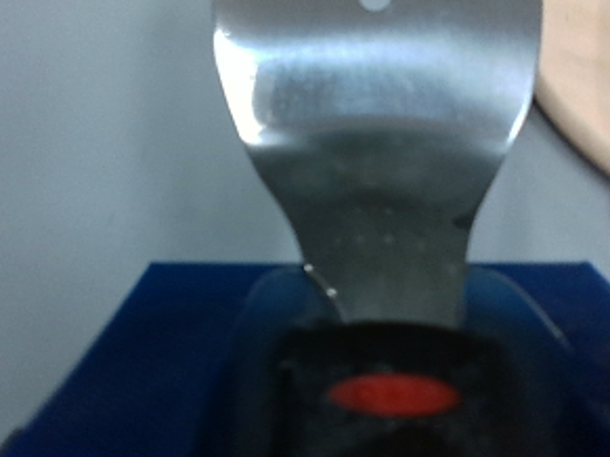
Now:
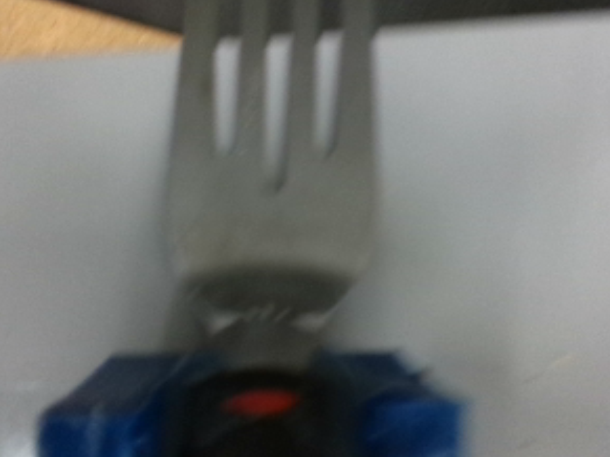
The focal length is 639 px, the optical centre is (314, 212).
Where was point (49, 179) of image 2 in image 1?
[114, 55]
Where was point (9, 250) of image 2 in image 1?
[87, 90]
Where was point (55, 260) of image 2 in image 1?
[114, 97]
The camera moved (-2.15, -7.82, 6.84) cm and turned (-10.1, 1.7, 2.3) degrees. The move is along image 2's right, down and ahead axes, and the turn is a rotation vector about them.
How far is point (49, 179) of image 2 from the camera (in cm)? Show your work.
Same point in image 1: (114, 55)
Lens distortion: small
Without the rotation = (114, 55) rotated by (10.1, -1.7, -2.3) degrees = (71, -64)
Shift in y = -64 − 179 = -243 px
Pixels from centre = -64 − 212 = -276 px
Depth = (focal length × move down − pixels from centre × move ahead) / shift = (639 × (-7.82) − (-276) × 6.84) / (-243) = (-4996.98 − (-1887.84)) / (-243) = -3109.14 / (-243) = 12.8 cm
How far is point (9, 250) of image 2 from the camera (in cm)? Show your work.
Same point in image 1: (87, 90)
Lens distortion: small
Without the rotation = (87, 90) rotated by (10.1, -1.7, -2.3) degrees = (46, -24)
Shift in y = -24 − 250 = -274 px
Pixels from centre = -24 − 212 = -236 px
Depth = (focal length × move down − pixels from centre × move ahead) / shift = (639 × (-7.82) − (-236) × 6.84) / (-274) = (-4996.98 − (-1614.24)) / (-274) = -3382.74 / (-274) = 12.3 cm
